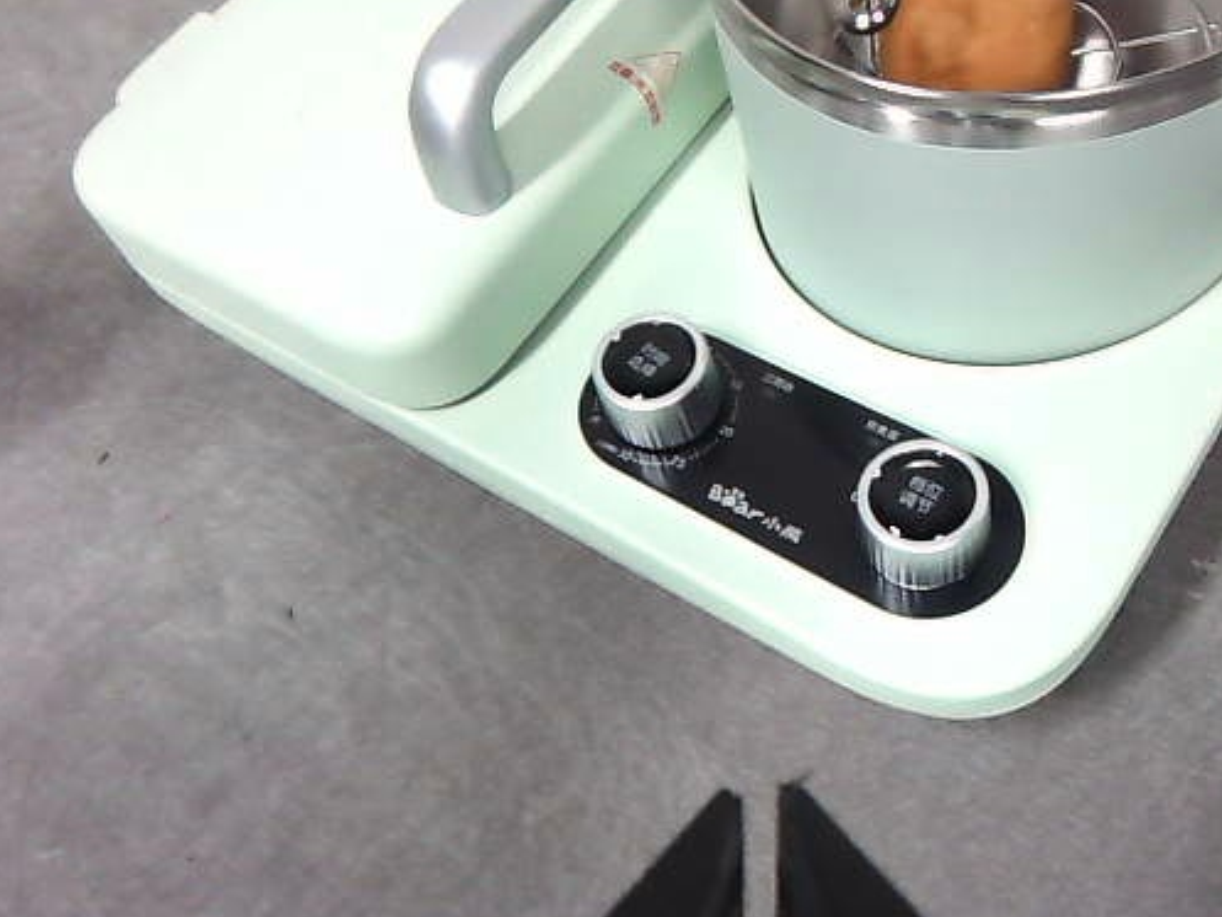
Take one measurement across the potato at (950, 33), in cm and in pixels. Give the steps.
Physical span ≈ 4.6 cm
Edge pixels: (883, 33), (1073, 33)
Apparent span = 1073 - 883 = 190 px
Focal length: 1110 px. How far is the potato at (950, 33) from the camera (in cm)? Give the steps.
Depth = focal length × physical span / apparent span = 1110 × 4.6 / 190 = 26.9 cm
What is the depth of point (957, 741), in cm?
32.1
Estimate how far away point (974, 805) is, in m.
0.312
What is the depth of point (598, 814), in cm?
32.7
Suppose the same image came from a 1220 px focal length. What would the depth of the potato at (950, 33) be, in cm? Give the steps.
Depth = focal length × physical span / apparent span = 1220 × 4.6 / 190 = 29.5 cm
